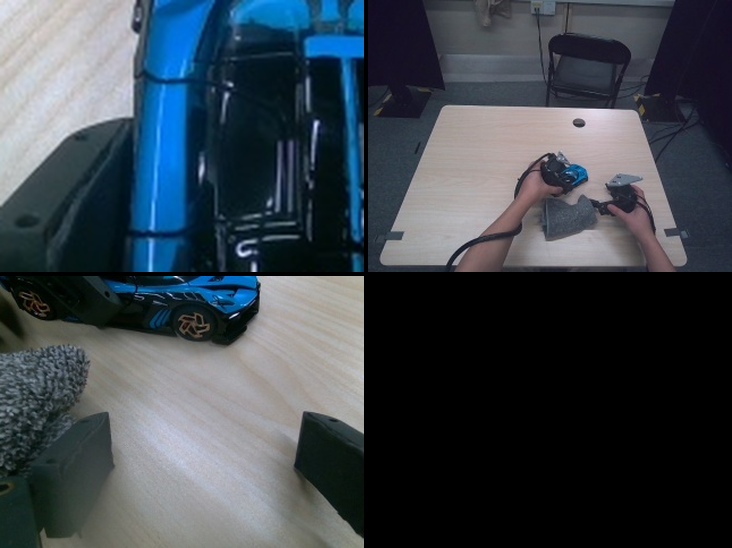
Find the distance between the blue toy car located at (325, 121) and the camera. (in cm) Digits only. 7.3
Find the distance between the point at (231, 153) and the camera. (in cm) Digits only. 7.6
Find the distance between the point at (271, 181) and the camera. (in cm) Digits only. 7.2
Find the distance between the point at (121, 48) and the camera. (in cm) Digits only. 12.4
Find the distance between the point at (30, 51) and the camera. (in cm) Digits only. 12.5
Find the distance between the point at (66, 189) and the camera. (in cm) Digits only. 7.3
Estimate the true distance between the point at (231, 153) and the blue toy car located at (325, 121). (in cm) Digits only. 1.3
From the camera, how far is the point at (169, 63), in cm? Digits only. 8.4
